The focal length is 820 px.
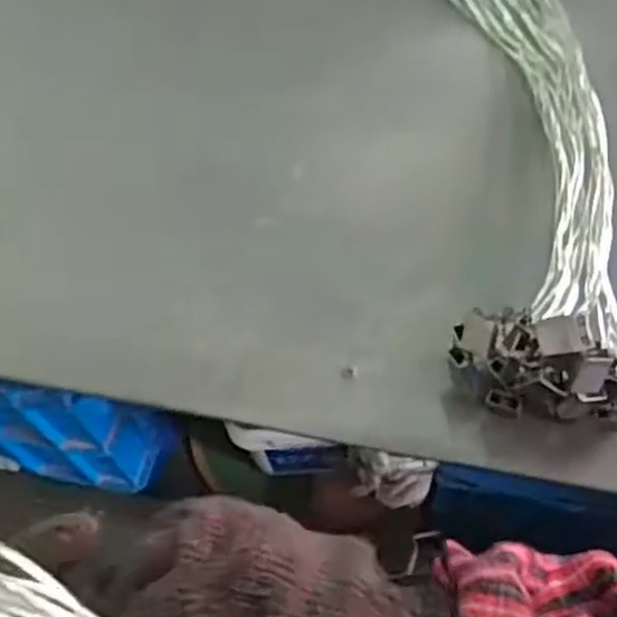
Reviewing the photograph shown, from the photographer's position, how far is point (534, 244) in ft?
2.529

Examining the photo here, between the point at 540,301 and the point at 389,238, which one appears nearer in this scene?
the point at 540,301

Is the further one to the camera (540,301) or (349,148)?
(349,148)

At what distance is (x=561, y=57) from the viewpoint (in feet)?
2.878

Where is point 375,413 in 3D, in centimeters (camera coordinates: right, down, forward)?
(5.7, 9.0, 69.3)

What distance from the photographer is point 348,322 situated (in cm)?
76.2

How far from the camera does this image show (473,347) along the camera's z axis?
2.180 ft

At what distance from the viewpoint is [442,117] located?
2.829 feet

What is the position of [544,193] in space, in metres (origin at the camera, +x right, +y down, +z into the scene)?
(0.232, -0.112, 0.786)

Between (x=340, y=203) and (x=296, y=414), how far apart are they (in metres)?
0.257

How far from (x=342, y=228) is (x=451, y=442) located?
0.856 feet

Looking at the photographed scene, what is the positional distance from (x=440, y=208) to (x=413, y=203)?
3.0cm

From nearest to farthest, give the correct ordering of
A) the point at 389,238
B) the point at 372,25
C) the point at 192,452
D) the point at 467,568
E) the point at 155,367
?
the point at 467,568, the point at 155,367, the point at 389,238, the point at 372,25, the point at 192,452

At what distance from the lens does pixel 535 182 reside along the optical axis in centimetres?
79.9

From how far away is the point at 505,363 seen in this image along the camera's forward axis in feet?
2.058

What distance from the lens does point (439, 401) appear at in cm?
70.0

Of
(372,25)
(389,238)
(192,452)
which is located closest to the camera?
(389,238)

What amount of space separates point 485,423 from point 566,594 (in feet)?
1.227

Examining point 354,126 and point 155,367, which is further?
point 354,126

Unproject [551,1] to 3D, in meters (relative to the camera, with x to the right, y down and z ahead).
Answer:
(0.284, -0.358, 0.944)

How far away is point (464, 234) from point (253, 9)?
356mm

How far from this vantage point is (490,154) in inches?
32.80

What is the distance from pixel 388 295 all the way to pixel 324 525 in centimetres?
73.0
